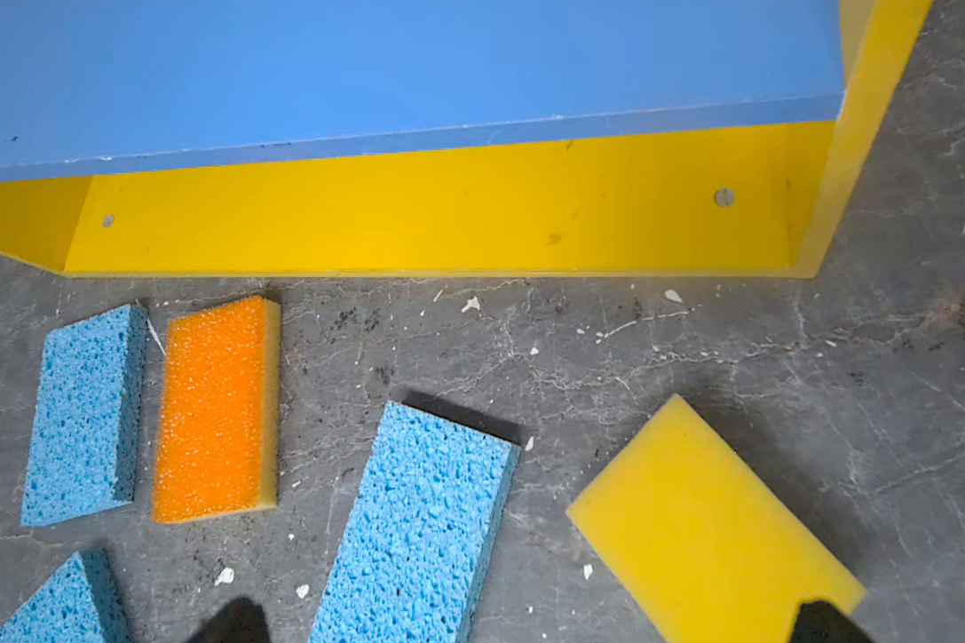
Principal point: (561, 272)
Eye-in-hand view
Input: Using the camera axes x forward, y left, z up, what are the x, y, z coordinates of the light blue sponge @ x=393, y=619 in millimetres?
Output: (287, 65, -151)
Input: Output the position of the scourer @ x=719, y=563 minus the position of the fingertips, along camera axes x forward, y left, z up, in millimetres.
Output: (144, -77, -54)
